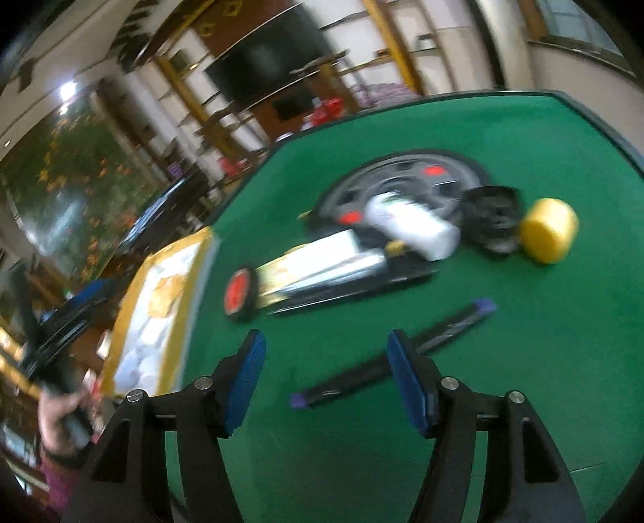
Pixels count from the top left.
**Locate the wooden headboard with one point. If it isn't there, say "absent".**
absent

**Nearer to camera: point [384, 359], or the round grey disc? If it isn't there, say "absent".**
point [384, 359]

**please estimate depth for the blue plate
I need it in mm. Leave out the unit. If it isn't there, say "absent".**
absent

